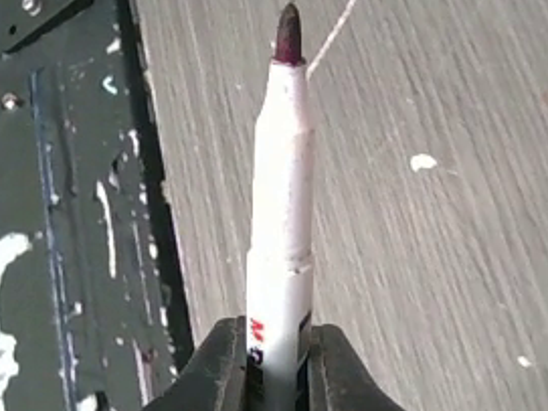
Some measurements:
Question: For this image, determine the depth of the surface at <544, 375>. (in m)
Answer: roughly 0.24 metres

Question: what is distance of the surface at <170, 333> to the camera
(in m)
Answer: roughly 0.33 metres

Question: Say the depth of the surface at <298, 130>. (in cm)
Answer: roughly 11 centimetres

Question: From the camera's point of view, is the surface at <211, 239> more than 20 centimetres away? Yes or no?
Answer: yes

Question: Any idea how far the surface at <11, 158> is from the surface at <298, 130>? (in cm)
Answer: roughly 34 centimetres

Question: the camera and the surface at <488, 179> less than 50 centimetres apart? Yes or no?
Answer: yes

